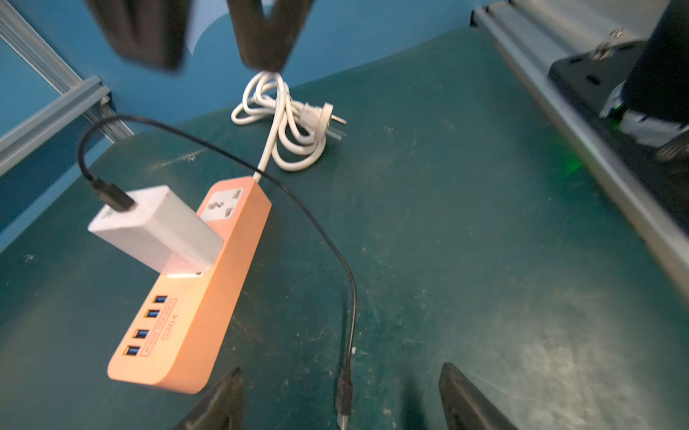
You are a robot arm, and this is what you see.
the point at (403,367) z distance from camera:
12.3 cm.
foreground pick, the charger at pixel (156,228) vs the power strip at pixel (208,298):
The charger.
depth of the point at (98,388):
16.6 cm.
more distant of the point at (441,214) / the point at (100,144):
The point at (100,144).
